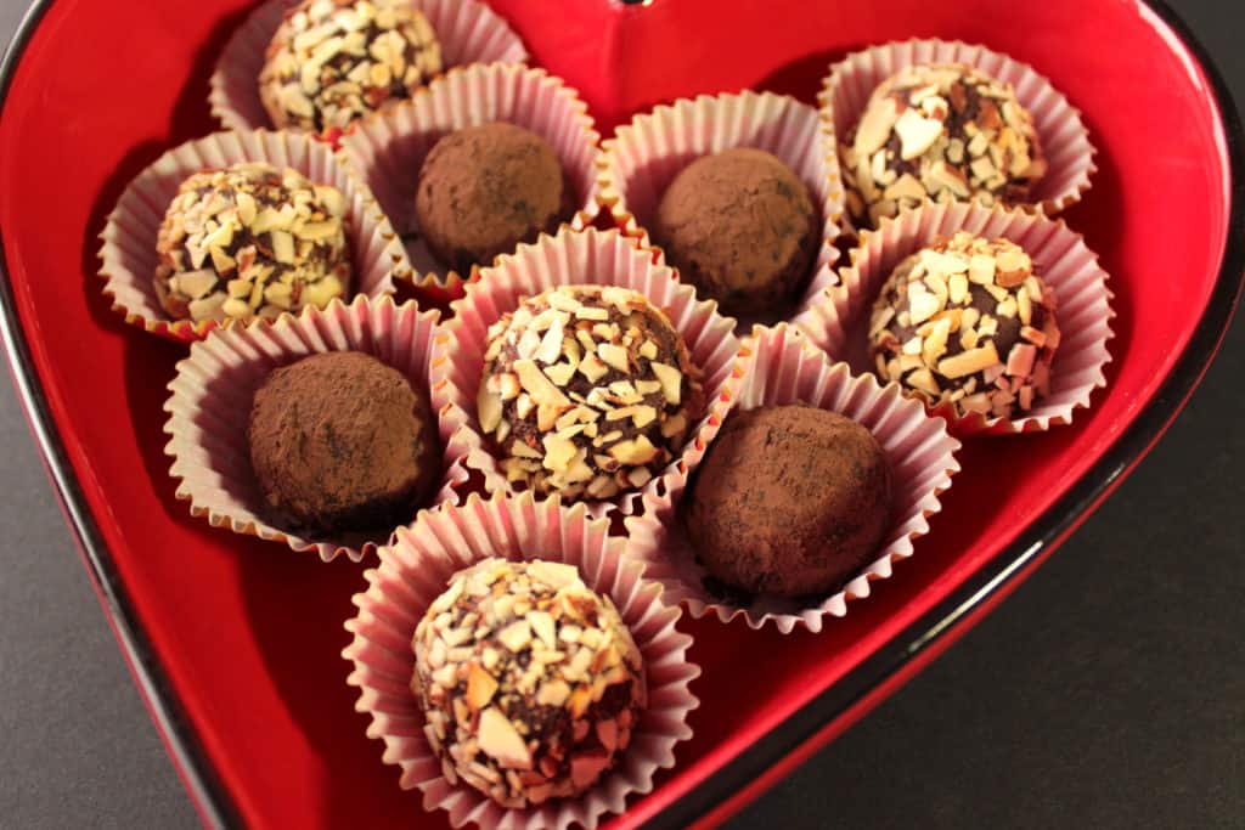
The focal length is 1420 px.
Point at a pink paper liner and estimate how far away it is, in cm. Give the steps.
Pixel: (826, 391)
Endpoints: (666, 598), (908, 399)
Size in pixels = √((908 − 666)² + (598 − 399)²) = 313 px
True size ≈ 4.4 cm
Distance from the camera = focal length × true size ÷ size in pixels = 1420 × 4.4 ÷ 313 = 20.0 cm
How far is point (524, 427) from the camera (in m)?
0.191
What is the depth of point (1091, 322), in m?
0.210
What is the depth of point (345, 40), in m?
0.225
